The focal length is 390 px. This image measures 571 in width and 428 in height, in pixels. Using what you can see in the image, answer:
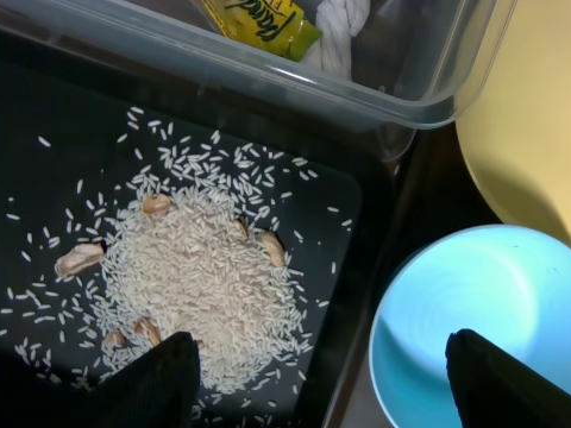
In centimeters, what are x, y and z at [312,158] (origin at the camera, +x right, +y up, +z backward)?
(1.6, 3.1, -21.9)

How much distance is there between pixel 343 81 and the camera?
0.396 feet

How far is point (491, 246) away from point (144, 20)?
19.9 cm

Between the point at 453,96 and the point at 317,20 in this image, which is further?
the point at 317,20

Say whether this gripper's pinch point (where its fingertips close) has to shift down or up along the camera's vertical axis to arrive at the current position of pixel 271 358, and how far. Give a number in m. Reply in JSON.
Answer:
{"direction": "down", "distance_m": 0.051}

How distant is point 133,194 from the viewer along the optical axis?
22.5 cm

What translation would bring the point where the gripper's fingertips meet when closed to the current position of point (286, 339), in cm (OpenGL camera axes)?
(-0.7, -4.0, -13.2)

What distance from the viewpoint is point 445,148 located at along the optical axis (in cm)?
21.7

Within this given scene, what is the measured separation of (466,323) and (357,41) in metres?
0.18

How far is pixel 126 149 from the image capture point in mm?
224

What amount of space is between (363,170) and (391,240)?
44mm

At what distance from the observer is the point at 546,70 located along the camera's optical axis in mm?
211

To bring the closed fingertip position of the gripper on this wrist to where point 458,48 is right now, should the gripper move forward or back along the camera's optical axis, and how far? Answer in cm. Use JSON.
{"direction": "forward", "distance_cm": 4.0}

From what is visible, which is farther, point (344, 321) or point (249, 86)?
point (344, 321)

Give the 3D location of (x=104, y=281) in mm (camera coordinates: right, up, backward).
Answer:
(-103, -38, -229)

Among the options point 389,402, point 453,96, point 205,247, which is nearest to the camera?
point 453,96

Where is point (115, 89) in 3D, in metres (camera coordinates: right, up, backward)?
(-0.093, 0.069, -0.221)

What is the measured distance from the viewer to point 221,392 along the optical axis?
9.08 inches

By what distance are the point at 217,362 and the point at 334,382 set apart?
0.07m

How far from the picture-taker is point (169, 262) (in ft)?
0.72

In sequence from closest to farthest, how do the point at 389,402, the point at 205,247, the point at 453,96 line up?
1. the point at 453,96
2. the point at 389,402
3. the point at 205,247

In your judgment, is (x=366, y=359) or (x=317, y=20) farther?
(x=366, y=359)

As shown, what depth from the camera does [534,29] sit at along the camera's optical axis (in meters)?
0.21

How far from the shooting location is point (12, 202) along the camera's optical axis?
229mm

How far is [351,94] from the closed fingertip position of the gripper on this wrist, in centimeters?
7.8

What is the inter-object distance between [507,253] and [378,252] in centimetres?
7.3

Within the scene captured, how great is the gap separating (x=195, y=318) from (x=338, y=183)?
0.363ft
